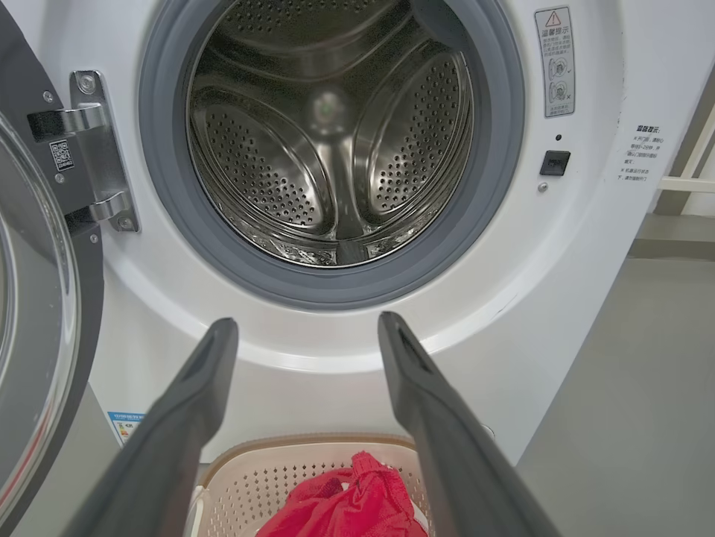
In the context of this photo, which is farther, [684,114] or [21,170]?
[684,114]

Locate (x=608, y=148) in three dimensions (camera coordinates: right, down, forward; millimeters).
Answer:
(200, -96, 306)

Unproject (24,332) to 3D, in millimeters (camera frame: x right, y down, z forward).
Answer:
(-198, 39, 194)

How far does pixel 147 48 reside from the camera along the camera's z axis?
241mm

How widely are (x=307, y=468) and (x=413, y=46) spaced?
0.568 meters

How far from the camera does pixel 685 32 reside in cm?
26.3

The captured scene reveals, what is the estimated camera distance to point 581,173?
0.323m

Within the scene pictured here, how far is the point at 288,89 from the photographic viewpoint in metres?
0.534

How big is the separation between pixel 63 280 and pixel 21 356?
7.0 cm

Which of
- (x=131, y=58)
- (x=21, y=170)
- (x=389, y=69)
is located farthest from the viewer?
(x=389, y=69)

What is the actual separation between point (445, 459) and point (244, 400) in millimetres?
400

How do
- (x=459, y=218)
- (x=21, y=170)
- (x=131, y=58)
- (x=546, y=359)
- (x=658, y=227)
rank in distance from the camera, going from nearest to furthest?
(x=21, y=170) → (x=131, y=58) → (x=459, y=218) → (x=546, y=359) → (x=658, y=227)

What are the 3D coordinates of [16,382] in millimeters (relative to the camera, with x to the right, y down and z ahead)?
(-198, 67, 188)

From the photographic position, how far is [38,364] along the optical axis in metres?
0.184

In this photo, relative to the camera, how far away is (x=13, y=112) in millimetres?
189

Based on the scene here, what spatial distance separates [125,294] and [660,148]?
48.1 cm

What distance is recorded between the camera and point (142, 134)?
274 mm

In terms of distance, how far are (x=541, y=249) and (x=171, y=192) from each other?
0.341 metres

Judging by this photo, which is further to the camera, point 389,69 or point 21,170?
point 389,69

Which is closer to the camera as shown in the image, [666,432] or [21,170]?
[21,170]

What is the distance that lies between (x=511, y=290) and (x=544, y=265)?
0.038 m

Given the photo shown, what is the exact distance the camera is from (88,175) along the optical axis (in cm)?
25.7

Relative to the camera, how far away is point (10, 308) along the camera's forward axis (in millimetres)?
196
